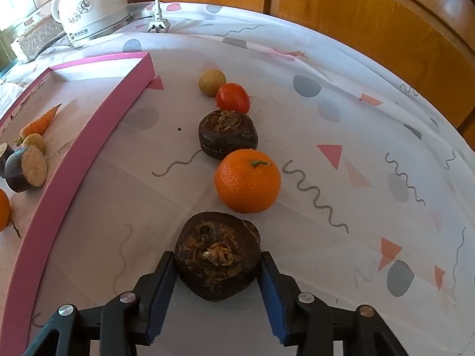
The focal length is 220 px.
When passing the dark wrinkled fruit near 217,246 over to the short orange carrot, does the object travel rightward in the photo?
no
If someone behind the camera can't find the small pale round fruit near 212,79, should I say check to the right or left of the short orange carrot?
right
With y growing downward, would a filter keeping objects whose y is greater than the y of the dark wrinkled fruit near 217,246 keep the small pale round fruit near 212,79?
no
